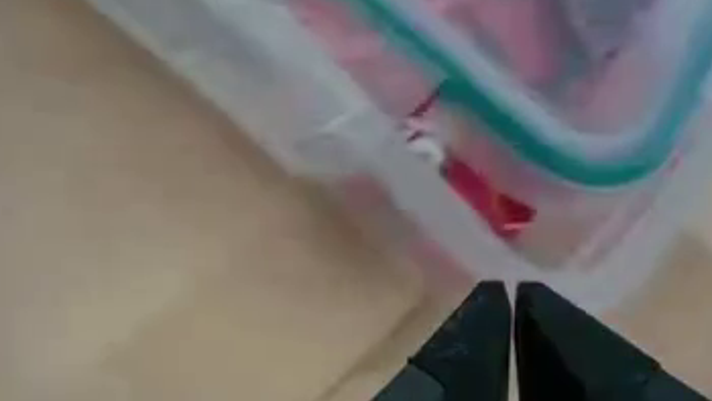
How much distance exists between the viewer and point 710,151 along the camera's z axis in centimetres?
26.0

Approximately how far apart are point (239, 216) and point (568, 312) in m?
0.12

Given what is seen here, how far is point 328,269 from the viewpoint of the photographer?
0.19 meters

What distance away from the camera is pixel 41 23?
0.19 metres

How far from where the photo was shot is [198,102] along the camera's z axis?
0.652 feet

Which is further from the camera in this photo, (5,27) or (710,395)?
(710,395)

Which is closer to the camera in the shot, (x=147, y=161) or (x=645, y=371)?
(x=645, y=371)

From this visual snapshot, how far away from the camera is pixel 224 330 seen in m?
0.18

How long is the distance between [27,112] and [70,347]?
0.207 feet

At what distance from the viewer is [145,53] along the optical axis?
0.20m

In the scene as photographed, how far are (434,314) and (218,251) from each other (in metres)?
0.07

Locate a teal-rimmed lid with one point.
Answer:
[588, 125]

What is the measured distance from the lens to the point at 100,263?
175 mm

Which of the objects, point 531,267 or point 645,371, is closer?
point 645,371

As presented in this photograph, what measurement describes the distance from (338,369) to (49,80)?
11.1cm

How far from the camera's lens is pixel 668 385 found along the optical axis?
65mm

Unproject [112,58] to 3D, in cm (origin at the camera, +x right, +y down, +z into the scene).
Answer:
(-6.9, -4.1, 19.5)

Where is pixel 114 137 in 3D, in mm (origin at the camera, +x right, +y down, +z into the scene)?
(-65, -17, 187)
